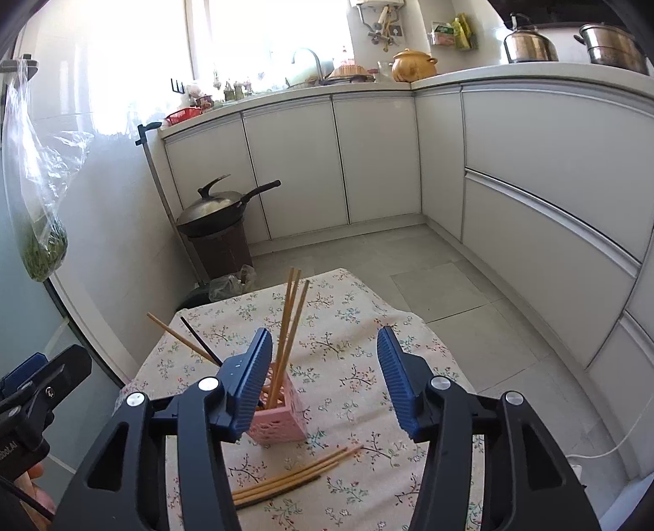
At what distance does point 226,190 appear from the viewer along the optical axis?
3.651 ft

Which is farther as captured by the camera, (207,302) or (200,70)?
(200,70)

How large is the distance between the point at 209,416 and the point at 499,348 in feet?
2.65

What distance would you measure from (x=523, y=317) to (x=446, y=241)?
0.58 m

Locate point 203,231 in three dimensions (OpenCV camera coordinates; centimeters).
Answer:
(-46.4, -13.1, 89.6)

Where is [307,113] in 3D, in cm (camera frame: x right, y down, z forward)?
(-8.4, -67.1, 99.9)

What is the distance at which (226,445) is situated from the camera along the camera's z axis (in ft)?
0.93

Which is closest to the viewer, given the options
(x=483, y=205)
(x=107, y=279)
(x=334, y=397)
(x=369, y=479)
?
(x=369, y=479)

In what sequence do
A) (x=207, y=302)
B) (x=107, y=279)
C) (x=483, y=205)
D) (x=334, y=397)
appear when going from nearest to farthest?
1. (x=334, y=397)
2. (x=107, y=279)
3. (x=483, y=205)
4. (x=207, y=302)

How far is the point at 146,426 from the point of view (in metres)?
0.05

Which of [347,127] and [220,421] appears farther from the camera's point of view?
[347,127]

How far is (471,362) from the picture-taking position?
60.9 cm

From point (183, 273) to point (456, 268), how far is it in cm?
118.9

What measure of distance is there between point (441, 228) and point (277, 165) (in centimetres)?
83.2

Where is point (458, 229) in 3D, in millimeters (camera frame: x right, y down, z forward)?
(557, -155, 997)

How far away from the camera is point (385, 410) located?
0.31 meters

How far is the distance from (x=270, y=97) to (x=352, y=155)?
1.518 ft

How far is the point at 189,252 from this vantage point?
39.39 inches

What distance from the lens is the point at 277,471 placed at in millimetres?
248

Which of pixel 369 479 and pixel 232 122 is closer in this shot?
pixel 369 479

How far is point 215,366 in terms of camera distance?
1.339 feet

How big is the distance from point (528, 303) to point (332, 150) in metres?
1.00

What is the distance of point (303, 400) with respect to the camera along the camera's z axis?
0.34m
